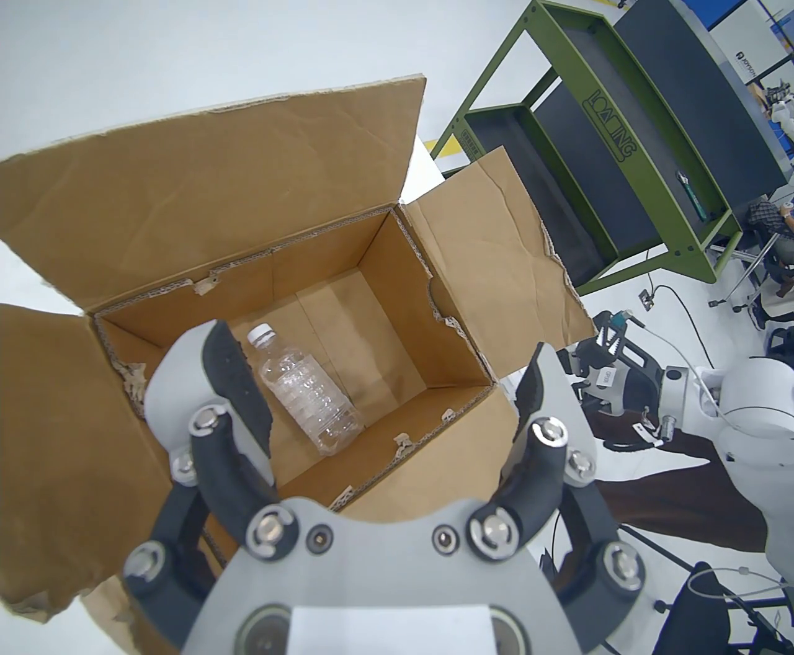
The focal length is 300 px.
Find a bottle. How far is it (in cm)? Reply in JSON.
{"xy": [318, 405], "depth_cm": 37.9}
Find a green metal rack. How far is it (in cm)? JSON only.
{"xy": [599, 85], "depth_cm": 57.2}
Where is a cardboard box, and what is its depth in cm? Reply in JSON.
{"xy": [246, 214], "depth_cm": 23.2}
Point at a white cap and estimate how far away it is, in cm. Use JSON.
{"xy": [263, 328], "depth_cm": 36.6}
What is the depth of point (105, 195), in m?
0.163
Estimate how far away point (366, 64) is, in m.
1.444
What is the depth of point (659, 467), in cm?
146.9
